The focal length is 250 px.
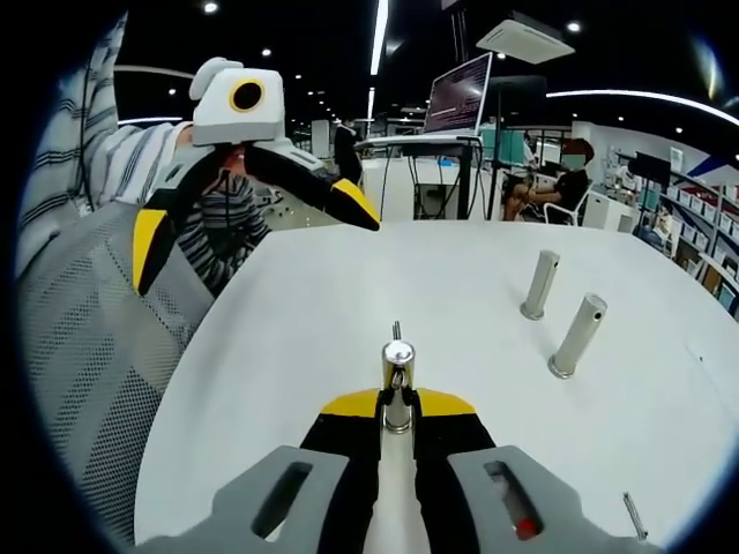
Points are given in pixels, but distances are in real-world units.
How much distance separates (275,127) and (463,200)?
660 mm

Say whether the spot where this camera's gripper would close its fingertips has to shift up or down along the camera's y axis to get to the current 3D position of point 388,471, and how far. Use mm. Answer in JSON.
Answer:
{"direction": "down", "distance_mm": 36}

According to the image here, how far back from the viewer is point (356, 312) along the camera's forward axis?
219 millimetres

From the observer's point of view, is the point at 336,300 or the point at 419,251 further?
the point at 419,251

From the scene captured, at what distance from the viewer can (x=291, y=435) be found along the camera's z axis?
0.114 m

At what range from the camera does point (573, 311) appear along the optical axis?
8.24 inches

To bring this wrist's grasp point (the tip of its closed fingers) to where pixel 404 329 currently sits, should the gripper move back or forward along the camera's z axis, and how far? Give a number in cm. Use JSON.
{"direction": "forward", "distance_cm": 7.3}

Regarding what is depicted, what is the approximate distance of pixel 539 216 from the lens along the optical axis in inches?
66.38

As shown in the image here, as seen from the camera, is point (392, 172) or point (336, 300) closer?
point (336, 300)

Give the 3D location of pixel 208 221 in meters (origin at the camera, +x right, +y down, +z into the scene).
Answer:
(-0.461, -0.159, 0.504)

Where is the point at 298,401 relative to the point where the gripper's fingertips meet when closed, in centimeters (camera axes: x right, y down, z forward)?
(-6.0, 1.5, 1.2)

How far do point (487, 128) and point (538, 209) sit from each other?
77.3 centimetres

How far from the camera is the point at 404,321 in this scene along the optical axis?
0.207m

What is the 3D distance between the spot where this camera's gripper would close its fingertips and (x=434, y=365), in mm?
50

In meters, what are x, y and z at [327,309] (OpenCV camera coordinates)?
(-0.053, 0.026, 0.222)

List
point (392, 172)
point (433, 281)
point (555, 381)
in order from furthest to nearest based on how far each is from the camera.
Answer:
point (392, 172) > point (433, 281) > point (555, 381)

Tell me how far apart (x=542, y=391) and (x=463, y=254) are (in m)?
0.226

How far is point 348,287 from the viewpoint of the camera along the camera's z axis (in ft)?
0.838

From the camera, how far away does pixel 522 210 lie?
1796 millimetres

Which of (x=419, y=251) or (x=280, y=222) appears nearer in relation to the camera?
(x=419, y=251)

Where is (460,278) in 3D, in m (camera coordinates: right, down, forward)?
(0.085, -0.004, 0.271)

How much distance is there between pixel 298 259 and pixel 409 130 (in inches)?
224.77

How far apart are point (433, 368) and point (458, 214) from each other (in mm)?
671

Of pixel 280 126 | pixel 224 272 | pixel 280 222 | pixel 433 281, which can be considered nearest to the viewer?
pixel 280 126

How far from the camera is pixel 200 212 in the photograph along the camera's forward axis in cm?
47.4

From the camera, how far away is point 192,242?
0.456 meters

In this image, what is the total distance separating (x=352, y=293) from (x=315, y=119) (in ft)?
18.849
